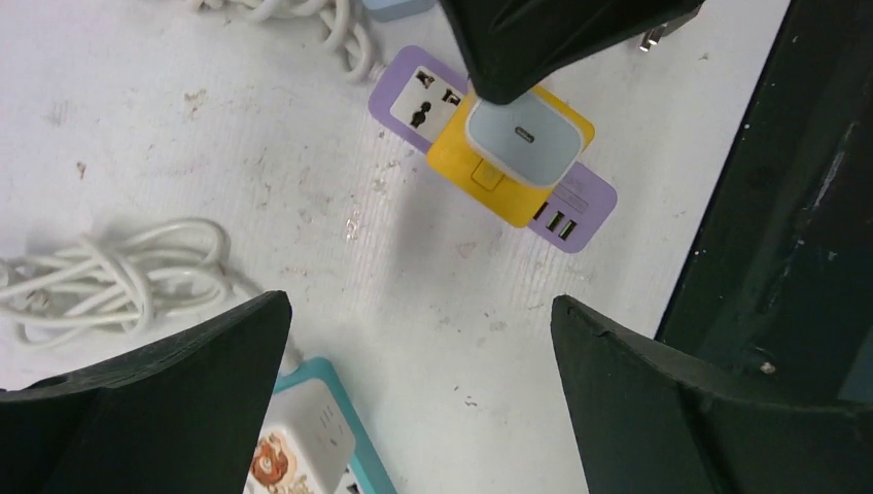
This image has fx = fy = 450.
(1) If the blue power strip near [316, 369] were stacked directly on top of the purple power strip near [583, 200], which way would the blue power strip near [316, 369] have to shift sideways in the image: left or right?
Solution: right
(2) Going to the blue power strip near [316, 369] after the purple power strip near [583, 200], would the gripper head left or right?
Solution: left
